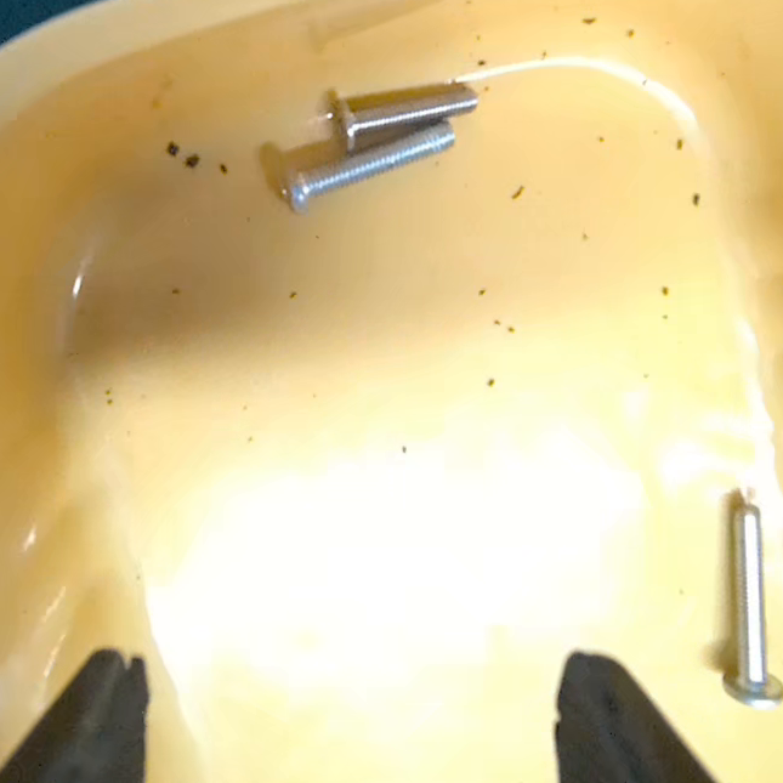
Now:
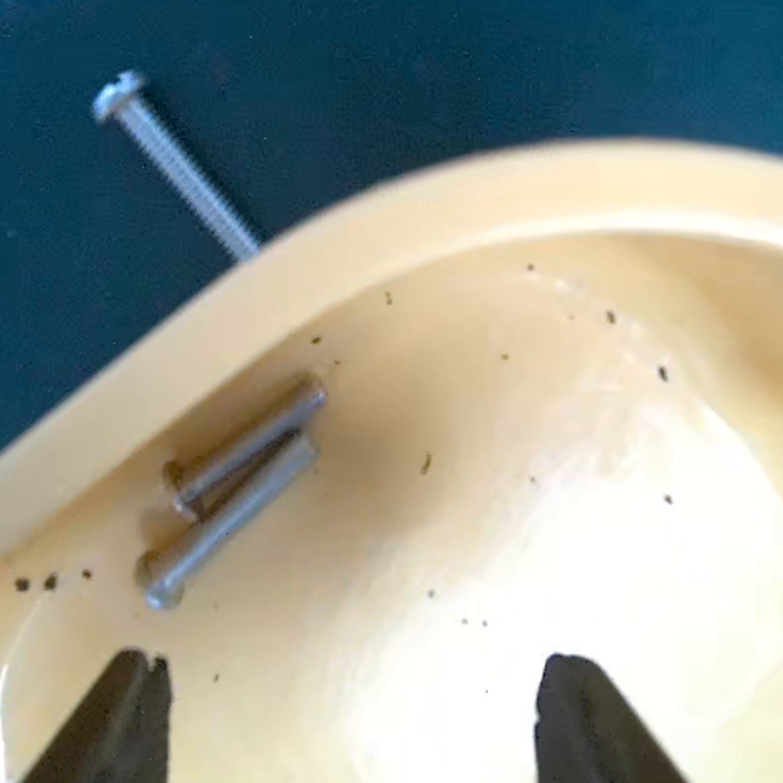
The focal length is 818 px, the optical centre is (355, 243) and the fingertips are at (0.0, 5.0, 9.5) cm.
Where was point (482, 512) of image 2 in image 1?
[540, 245]
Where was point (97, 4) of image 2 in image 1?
out of view
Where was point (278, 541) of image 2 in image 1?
[384, 203]
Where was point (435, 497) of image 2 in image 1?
[513, 219]
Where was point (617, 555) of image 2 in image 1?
[617, 316]
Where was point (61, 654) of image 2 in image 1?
[166, 239]
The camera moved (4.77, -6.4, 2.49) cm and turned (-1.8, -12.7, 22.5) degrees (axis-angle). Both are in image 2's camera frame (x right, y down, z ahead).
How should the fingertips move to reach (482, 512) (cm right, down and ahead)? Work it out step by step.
In image 1: (540, 245)
Lens distortion: small
Without the rotation = (540, 245) rotated by (1.8, 12.7, -22.5) degrees = (720, 105)
Shift in y = 105 - 512 = -407 px
Pixels from centre = 105 - 243 = -138 px
Depth = (focal length · move down - pixels from centre · move ahead) / shift = (818 · (-6.4) - (-138) · 2.49) / (-407) = (-5235.2 - (-343.62)) / (-407) = -4891.58 / (-407) = 12.0 cm
Right of the camera ≈ 1.9 cm
Down from the camera ≈ 3.7 cm
From the fingertips = (right, down, depth) - fingertips = (1.9, 3.7, 12.0) - (0.0, 5.0, 9.5) = (1.9, -1.3, 2.5) cm
Would the fingertips close on that exact spot? no
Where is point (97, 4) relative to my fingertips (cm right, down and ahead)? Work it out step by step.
In image 1: out of view, so can't triangulate
Depth ≈ 12.1 cm
Right of the camera ≈ -3.8 cm
Down from the camera ≈ -3.3 cm
From the fingertips = (right, down, depth) - fingertips = (-3.8, -3.3, 12.1) - (0.0, 5.0, 9.5) = (-3.8, -8.3, 2.6) cm
Would the fingertips close on that exact spot? no
